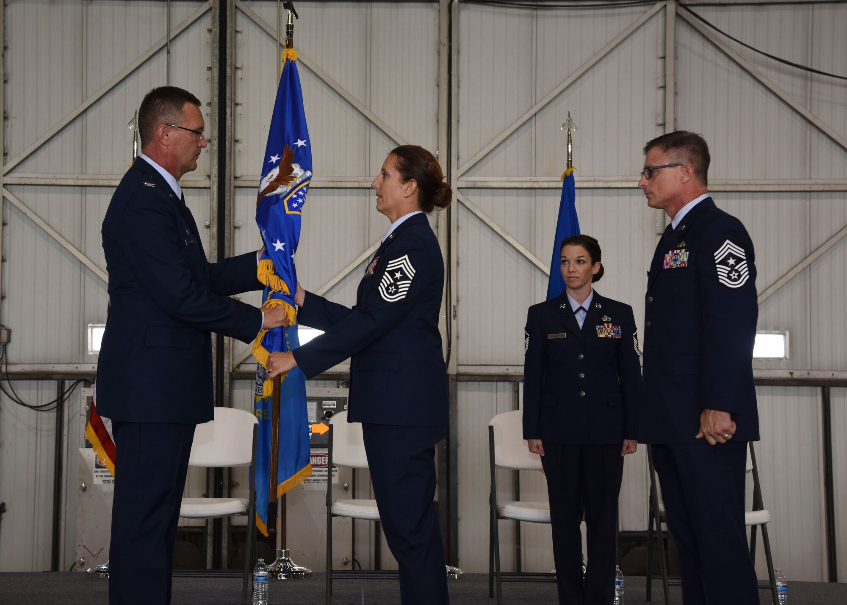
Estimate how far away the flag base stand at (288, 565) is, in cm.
448.4
